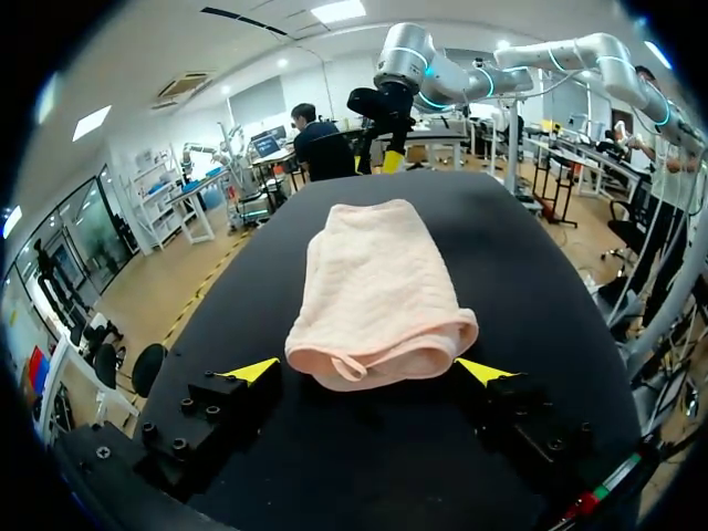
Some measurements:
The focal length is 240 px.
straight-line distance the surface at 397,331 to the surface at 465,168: 3.42 metres
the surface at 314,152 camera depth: 1.53 metres
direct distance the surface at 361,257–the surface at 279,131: 4.72 metres
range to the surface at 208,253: 2.14 metres
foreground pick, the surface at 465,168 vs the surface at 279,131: The surface at 465,168
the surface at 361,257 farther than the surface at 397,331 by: 0.12 metres
